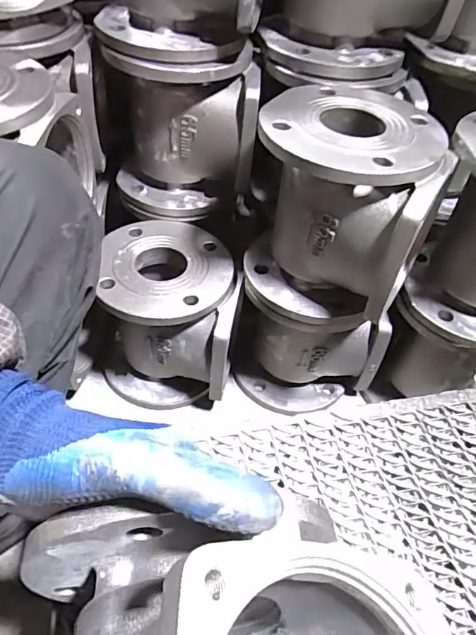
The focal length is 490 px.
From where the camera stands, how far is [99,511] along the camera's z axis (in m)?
0.229

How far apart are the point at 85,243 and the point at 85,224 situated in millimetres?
13

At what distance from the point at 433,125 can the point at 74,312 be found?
0.378m

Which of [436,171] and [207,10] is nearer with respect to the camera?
[436,171]

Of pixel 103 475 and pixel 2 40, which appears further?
pixel 2 40

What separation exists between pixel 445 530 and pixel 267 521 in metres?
0.277

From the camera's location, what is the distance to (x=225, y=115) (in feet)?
1.886

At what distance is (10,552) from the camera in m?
0.553

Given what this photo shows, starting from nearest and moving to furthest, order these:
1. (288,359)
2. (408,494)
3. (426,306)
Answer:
(408,494) < (426,306) < (288,359)

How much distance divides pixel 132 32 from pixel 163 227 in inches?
8.99

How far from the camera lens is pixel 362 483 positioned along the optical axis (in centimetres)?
43.4

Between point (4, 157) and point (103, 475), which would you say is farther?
point (4, 157)

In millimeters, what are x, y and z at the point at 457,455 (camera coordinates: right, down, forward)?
(207, 130, 460)

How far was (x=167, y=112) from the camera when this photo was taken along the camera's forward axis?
0.585m

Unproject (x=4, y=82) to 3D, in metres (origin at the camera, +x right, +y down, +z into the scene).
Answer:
(-0.225, -0.226, 0.470)

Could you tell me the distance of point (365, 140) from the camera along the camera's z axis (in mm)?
443

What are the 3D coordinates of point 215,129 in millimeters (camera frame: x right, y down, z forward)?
(-27, -228, 590)

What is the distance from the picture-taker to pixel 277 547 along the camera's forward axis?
21.3 cm

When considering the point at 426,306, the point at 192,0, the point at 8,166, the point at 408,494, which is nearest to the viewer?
the point at 8,166

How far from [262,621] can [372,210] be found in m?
0.339

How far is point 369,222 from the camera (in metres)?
0.452

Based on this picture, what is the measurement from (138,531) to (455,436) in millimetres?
350

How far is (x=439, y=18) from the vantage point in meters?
0.516
